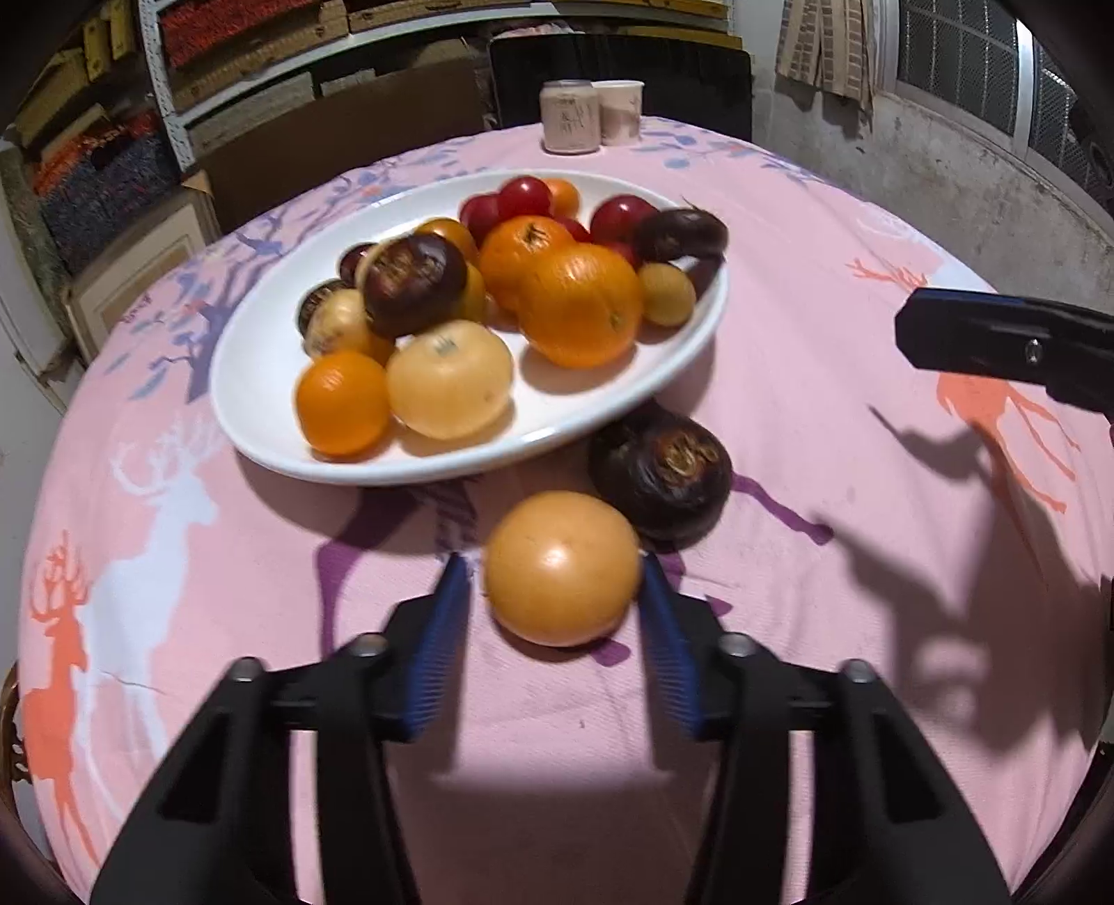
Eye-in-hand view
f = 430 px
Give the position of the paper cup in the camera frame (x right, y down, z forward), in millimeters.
(80, -417, 355)
